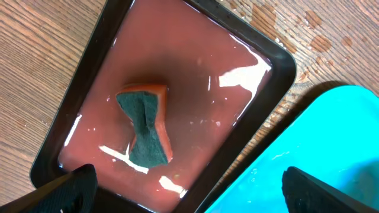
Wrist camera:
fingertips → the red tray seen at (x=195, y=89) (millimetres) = 143
